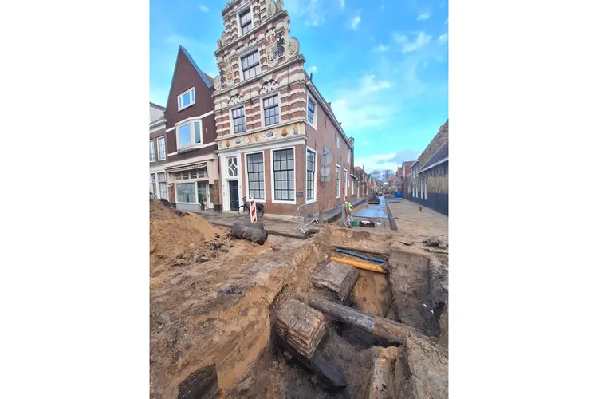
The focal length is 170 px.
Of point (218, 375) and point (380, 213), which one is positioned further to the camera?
point (380, 213)

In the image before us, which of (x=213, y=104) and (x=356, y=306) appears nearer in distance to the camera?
(x=356, y=306)

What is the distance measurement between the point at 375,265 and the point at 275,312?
9.31 feet

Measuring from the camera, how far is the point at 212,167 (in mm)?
9492

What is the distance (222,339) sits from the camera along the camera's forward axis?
199cm

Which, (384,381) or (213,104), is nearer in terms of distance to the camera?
(384,381)

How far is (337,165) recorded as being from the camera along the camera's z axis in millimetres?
12305

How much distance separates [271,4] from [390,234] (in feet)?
32.2

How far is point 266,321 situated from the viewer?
8.34 feet

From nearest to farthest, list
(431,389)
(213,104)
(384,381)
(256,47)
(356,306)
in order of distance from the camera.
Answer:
1. (431,389)
2. (384,381)
3. (356,306)
4. (256,47)
5. (213,104)

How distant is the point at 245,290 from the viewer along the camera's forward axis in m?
2.53

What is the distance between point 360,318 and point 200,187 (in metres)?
10.5

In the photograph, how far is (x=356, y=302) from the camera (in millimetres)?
4078

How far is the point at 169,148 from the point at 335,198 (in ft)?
35.4

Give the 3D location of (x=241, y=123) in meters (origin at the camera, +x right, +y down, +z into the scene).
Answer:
(-2.79, -3.73, 8.52)

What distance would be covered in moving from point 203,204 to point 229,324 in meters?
9.53

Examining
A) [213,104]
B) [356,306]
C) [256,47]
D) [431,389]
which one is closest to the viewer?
[431,389]

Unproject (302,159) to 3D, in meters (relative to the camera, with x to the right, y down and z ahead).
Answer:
(0.15, -1.68, 7.25)

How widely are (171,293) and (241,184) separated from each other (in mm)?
6635

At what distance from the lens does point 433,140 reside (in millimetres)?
12844

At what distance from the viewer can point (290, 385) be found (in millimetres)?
2516

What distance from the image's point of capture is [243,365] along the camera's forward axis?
7.14ft

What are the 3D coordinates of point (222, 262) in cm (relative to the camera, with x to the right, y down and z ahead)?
(-152, 125, 347)
